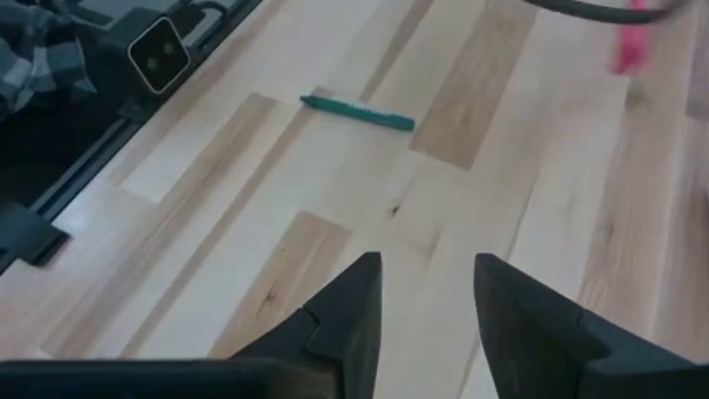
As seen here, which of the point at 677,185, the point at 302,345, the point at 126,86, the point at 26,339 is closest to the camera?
the point at 302,345

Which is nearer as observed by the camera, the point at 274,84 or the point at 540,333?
the point at 540,333

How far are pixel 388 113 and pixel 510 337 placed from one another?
26.1 cm

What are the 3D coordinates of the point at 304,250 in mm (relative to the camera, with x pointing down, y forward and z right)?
(31, 277, -31)

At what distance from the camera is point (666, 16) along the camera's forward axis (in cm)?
36.8

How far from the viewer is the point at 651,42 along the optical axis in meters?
0.35

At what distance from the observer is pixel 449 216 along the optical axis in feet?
0.93

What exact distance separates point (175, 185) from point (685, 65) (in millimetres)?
404

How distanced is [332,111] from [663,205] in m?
0.24

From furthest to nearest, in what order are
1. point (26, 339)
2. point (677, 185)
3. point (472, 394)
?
1. point (677, 185)
2. point (26, 339)
3. point (472, 394)

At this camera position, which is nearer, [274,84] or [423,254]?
[423,254]

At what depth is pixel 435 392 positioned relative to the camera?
23.0 cm

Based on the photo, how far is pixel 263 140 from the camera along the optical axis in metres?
0.32

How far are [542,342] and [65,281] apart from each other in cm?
29.3

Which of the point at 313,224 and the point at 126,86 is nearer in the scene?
the point at 313,224

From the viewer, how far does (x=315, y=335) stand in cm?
6.5

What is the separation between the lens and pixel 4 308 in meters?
0.27

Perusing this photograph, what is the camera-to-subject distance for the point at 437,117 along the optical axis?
0.32 meters

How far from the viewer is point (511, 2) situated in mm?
387

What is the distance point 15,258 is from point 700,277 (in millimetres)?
419

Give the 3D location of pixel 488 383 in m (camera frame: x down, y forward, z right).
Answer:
(0.098, 0.231, 0.072)

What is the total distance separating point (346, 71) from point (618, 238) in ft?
0.76

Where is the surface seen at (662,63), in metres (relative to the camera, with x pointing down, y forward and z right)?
(-0.112, 0.340, 0.252)
